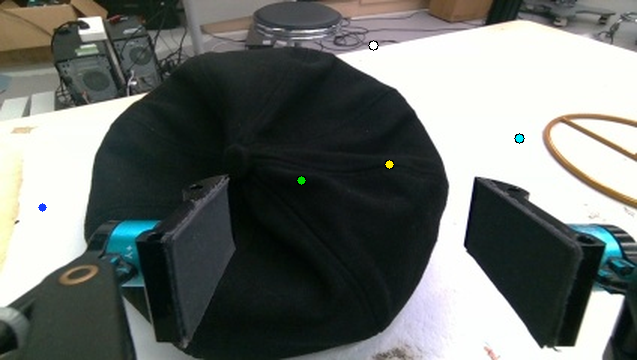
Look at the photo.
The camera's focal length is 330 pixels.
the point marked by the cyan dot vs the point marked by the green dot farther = point marked by the cyan dot
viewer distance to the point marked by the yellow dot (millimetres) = 183
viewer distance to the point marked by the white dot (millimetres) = 2278
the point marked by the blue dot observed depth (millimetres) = 248
